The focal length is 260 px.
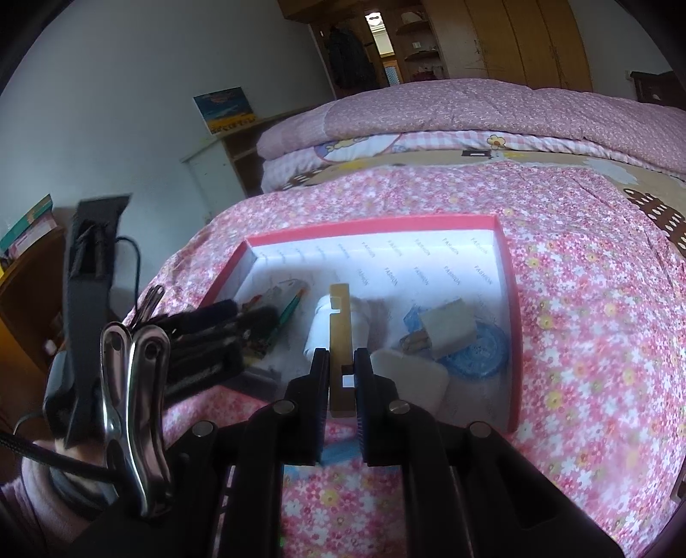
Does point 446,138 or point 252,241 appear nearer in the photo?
point 252,241

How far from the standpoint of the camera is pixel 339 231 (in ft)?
0.869

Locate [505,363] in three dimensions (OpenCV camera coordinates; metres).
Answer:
(0.102, 0.047, 0.139)

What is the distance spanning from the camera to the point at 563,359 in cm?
12.9

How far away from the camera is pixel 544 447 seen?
3.99 inches

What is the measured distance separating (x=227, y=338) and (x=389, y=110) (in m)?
0.716

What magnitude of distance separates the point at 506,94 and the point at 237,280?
786mm

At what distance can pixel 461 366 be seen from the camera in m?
0.147

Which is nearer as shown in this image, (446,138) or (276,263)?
(276,263)

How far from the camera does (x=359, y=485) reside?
0.129m

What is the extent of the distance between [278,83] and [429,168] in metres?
2.403

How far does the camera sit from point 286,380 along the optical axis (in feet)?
0.641

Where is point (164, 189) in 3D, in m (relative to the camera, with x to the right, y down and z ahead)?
(-1.041, -0.577, 1.197)

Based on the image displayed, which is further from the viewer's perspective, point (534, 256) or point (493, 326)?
point (534, 256)

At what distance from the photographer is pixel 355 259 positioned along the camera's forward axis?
0.259 metres

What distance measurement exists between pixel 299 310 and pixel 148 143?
1.597 metres

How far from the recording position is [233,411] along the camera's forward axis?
19.2cm

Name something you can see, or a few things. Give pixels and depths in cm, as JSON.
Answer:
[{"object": "notched wooden strip", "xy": [341, 326], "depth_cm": 13.3}, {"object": "blue disc", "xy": [485, 348], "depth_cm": 14.7}, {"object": "white jar", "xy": [317, 335], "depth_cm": 16.8}, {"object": "beige block", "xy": [450, 331], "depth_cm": 13.7}, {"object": "box", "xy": [373, 225], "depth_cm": 24.8}]
